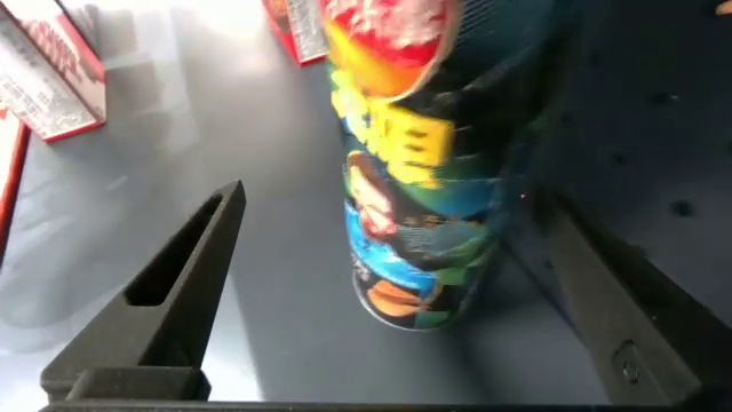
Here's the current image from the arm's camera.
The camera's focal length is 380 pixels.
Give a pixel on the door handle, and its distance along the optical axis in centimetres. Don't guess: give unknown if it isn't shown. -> unknown
What depth does the camera see the standing can at? Don't guess: give unknown if it isn't shown. -> 11.5 centimetres
